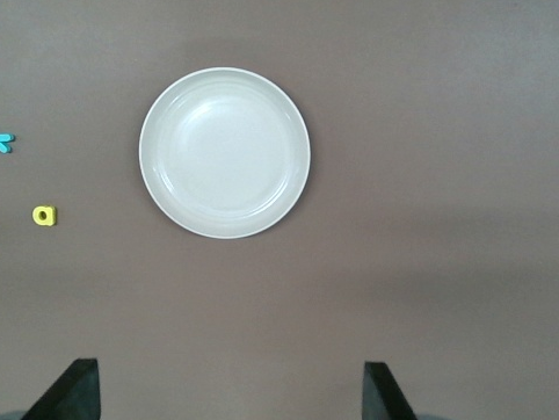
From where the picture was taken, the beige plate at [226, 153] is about 0.539 m away.
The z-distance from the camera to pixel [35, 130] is 0.531 m.
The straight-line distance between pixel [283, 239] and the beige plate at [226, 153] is 0.129 m.
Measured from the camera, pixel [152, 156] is 0.527 m away.
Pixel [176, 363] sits 0.603 m from the camera.
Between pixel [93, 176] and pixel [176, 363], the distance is 0.271 m.
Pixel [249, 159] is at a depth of 0.541 m.
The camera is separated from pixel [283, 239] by 0.568 m.
